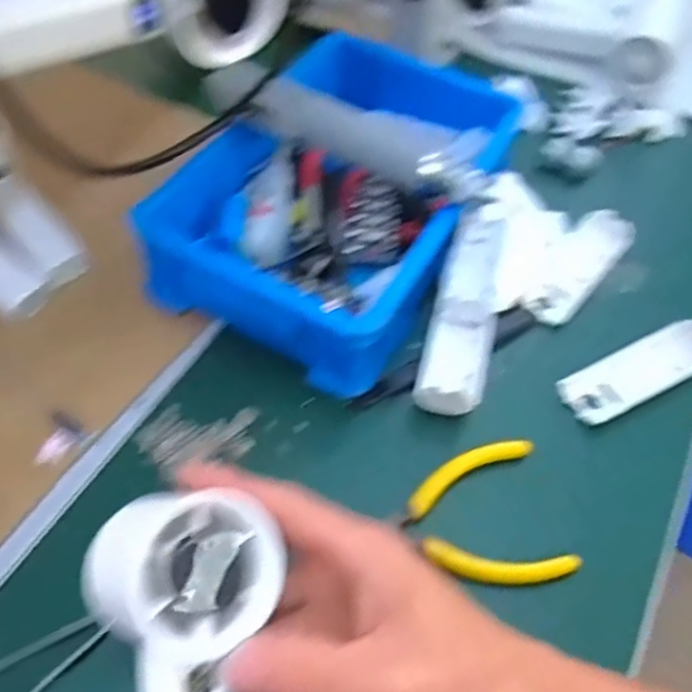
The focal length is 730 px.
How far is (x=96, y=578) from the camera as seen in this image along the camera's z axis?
28.5 cm

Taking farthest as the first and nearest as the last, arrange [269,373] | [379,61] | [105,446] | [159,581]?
[379,61] > [269,373] > [105,446] > [159,581]

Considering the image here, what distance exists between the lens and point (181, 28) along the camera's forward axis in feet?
1.127

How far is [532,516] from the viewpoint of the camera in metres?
0.426

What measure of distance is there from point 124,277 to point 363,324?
7.17 inches

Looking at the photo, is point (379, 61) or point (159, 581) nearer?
point (159, 581)

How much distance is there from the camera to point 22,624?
363 millimetres

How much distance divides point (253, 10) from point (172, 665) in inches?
11.65

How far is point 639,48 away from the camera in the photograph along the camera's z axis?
2.055 feet

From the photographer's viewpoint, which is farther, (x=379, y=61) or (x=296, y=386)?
(x=379, y=61)

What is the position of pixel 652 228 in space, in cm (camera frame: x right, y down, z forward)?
(24.1, -9.2, 57.5)

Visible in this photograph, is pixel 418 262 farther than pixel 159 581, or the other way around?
pixel 418 262

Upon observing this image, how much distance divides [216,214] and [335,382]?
0.435 feet

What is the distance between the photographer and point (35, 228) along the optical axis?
19.55 inches

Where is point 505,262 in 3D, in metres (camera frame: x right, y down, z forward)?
(0.112, -0.058, 0.515)

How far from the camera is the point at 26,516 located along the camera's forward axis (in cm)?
38.9

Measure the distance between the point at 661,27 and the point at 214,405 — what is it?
0.611 meters

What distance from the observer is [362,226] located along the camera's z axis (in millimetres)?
490

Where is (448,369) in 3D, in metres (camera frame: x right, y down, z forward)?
(0.062, 0.014, 0.442)

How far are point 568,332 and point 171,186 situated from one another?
0.274 metres

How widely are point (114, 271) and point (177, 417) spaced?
0.392ft

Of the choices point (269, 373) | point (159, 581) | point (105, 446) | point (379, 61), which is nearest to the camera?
point (159, 581)

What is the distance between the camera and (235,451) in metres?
0.426
